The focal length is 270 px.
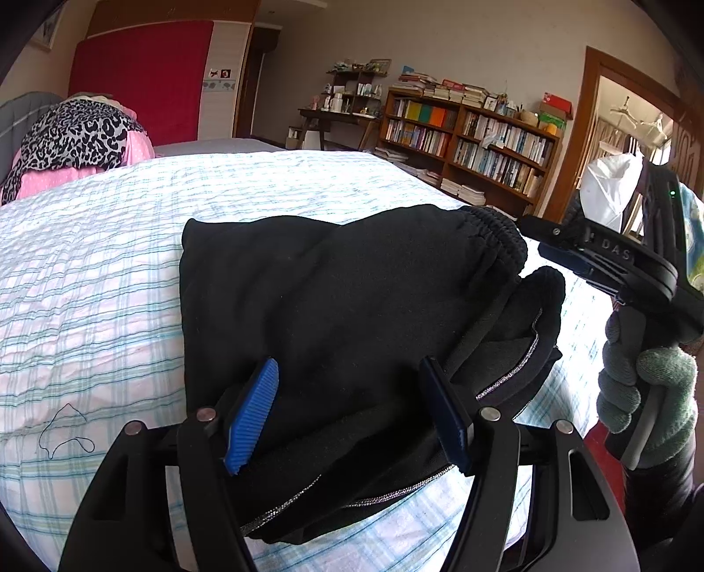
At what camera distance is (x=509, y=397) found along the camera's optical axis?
4.97 inches

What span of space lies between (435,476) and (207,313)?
145 mm

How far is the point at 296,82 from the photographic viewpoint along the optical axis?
10.462 feet

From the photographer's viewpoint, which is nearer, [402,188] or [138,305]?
[138,305]

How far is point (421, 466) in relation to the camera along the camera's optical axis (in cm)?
10.1

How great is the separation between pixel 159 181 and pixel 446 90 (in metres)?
2.220

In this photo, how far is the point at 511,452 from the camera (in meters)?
0.052

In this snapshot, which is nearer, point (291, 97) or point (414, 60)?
point (414, 60)

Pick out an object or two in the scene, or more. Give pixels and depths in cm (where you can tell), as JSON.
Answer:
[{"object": "bookshelf", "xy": [474, 141], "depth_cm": 169.8}, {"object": "plaid bed sheet", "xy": [88, 273]}, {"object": "black pants", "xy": [352, 299], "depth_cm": 14.7}]

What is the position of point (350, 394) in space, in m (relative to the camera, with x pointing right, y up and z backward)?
(0.001, -0.046, -0.113)

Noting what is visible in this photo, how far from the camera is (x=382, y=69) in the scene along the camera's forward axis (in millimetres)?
2217

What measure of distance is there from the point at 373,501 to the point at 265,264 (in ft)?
0.472

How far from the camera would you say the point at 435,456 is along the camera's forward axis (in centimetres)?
10.5

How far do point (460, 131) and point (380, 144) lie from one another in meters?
0.872

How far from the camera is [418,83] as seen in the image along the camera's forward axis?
1815mm

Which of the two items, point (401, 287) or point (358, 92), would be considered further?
point (358, 92)

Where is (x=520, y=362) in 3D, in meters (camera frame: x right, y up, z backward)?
(0.101, -0.043, -0.132)

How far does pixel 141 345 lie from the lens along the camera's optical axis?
0.152 meters
